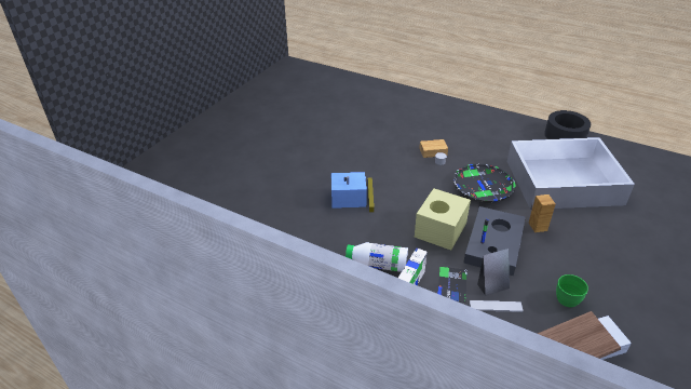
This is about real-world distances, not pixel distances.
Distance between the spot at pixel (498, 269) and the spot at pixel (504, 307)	72 mm
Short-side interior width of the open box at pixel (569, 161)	176 mm
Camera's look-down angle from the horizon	39°
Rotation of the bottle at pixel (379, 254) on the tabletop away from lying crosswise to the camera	12°
